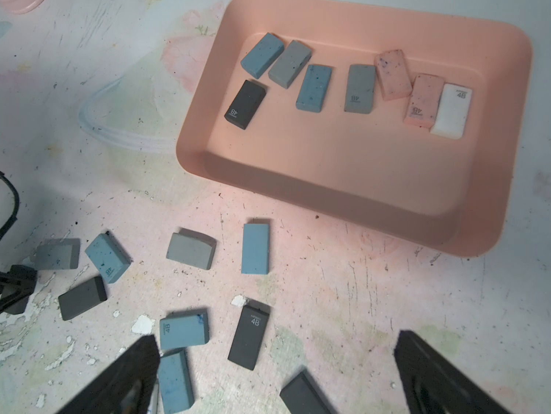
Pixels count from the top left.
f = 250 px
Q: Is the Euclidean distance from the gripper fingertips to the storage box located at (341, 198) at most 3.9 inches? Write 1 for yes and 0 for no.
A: 0
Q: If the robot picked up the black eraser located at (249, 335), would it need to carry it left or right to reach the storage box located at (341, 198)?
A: Right
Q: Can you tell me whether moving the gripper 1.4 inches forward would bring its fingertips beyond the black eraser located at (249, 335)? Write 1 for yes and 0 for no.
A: 0
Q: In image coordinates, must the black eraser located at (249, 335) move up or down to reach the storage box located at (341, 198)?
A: Up
